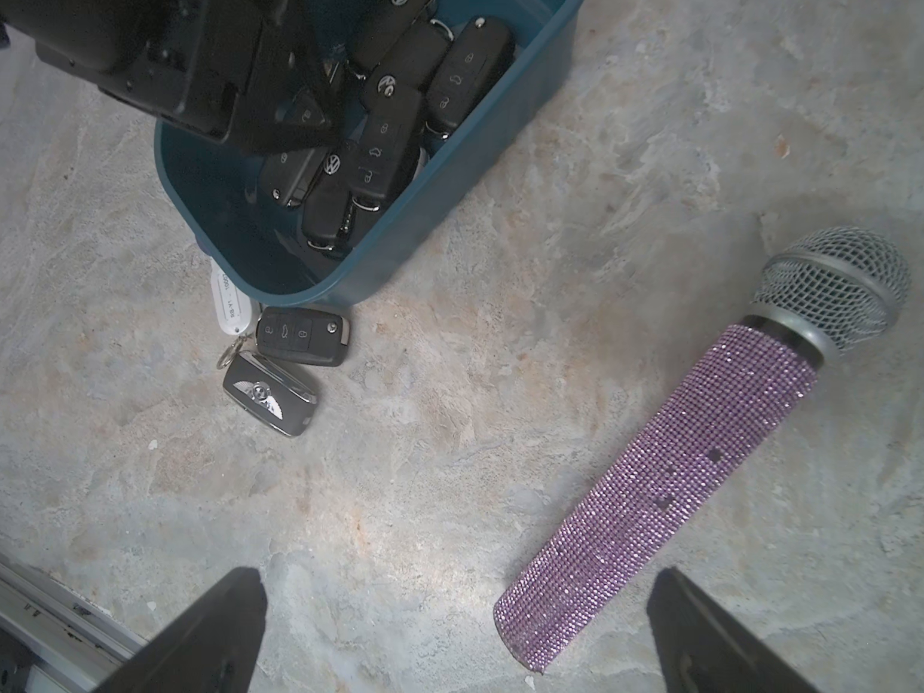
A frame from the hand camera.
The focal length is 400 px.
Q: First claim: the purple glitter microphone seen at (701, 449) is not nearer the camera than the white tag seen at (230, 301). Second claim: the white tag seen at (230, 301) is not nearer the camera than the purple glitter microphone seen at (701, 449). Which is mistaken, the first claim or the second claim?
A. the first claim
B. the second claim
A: A
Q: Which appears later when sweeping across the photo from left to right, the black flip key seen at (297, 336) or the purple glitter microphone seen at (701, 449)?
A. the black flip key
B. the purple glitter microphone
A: B
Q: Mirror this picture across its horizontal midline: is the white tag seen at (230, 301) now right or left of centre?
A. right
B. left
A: B
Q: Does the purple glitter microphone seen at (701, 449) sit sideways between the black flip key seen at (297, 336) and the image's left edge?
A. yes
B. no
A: B
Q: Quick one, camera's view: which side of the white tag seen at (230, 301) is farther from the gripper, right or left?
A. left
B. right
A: A
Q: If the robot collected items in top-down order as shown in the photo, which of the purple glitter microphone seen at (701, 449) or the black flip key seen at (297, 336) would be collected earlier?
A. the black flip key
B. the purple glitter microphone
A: A
